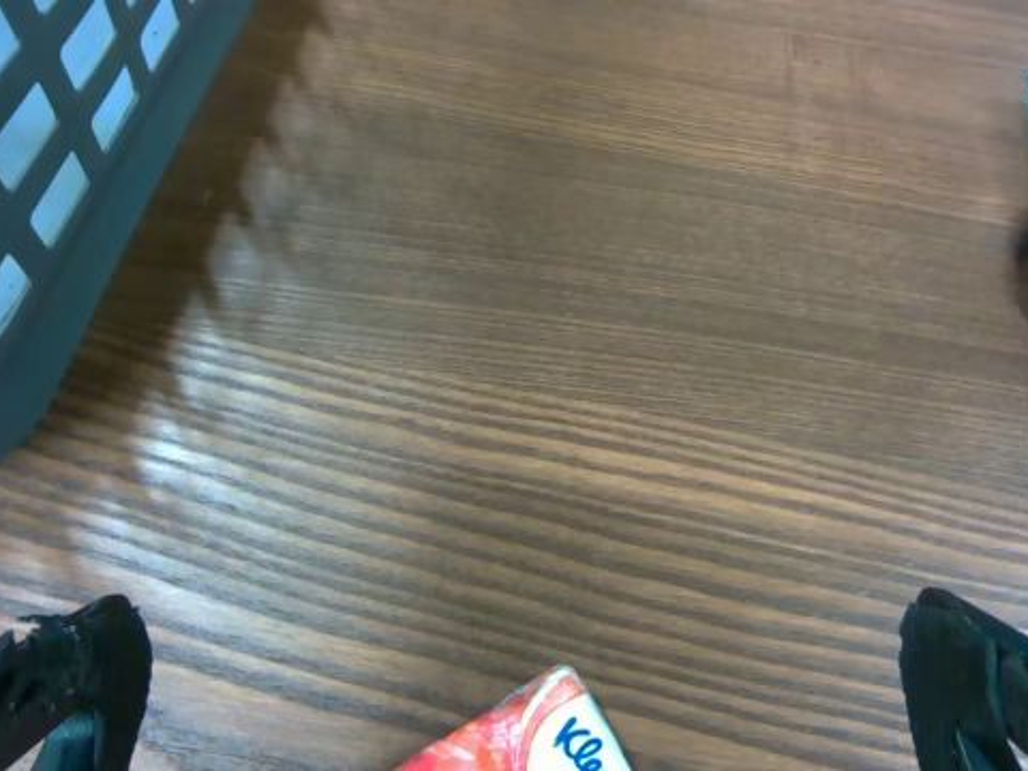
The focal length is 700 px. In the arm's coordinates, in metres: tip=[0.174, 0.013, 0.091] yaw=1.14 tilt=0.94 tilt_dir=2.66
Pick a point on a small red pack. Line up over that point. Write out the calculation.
Small red pack: at (530, 735)
Where the gripper would land: (507, 686)
Error right in the image: about 0.005 m
Error up in the image: about -0.012 m
Image right, in the arm's axes = (cos(yaw), sin(yaw)) = (cos(1.14), sin(1.14)) = (0.418, 0.909)
Image up, in the arm's axes = (-sin(yaw), cos(yaw)) = (-0.909, 0.418)
Move = error right * image right + error up * image up = 0.005 * (0.418, 0.909) + (-0.012) * (-0.909, 0.418) = (0.013, 0.000) m
New position = tip + move = (0.174, 0.013) + (0.013, 0.000) = (0.187, 0.013) m
Length of the move = sqrt(0.013^2 + 0.000^2) = 0.013 m
Already lined up (within 0.02 m)? 0.013 < 0.02, so yes
